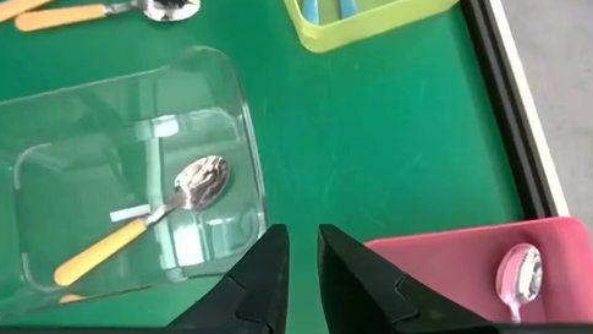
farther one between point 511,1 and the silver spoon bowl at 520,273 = point 511,1
